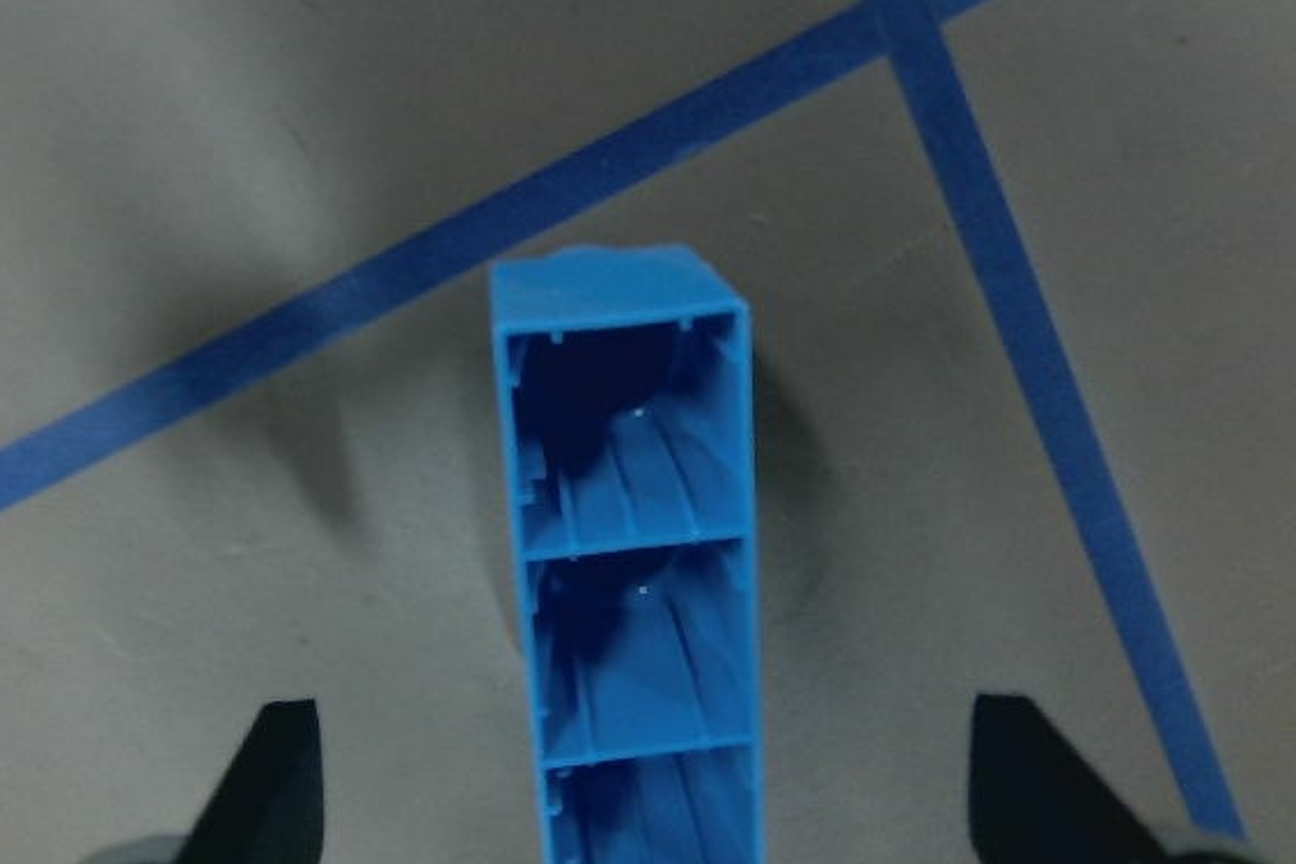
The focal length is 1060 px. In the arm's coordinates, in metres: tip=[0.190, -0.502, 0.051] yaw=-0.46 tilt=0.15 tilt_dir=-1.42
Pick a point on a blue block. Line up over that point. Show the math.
Blue block: pixel (620, 344)
Where the gripper would land: (650, 713)
Offset right in the picture ≈ 0.000 m
Offset up in the picture ≈ 0.050 m
Picture right, in the arm's axes = (cos(yaw), sin(yaw)) = (cos(-0.46), sin(-0.46)) = (0.896, -0.444)
Picture up, in the arm's axes = (-sin(yaw), cos(yaw)) = (0.444, 0.896)
Move = offset right × picture right + offset up × picture up = 0.000 × (0.896, -0.444) + 0.050 × (0.444, 0.896) = (0.022, 0.045) m
New position = tip + move = (0.190, -0.502) + (0.022, 0.045) = (0.212, -0.457) m
Length of the move = √(0.022² + 0.045²) = 0.050 m
Lined up before the move (within 0.02 m)? 0.050 ≥ 0.02, so no
